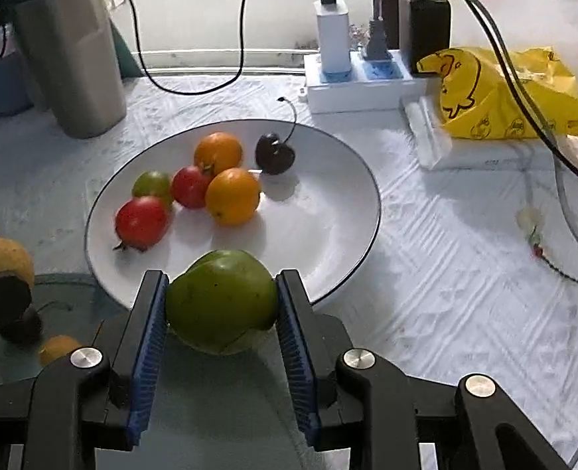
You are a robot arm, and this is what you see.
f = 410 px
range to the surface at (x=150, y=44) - 182 centimetres
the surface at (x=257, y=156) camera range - 28 centimetres
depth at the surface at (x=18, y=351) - 20 centimetres
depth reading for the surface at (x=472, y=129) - 26 centimetres
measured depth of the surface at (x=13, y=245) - 13 centimetres
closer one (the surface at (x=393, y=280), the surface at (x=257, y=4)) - the surface at (x=393, y=280)
